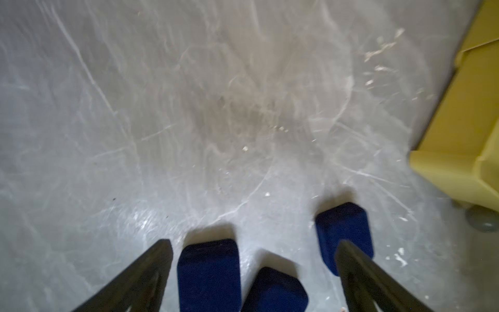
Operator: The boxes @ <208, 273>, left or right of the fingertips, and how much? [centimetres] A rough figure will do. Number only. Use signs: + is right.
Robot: -4
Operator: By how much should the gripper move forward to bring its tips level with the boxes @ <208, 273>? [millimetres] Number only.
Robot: 25
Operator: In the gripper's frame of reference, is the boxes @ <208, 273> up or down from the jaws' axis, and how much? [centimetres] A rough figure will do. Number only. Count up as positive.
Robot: -6
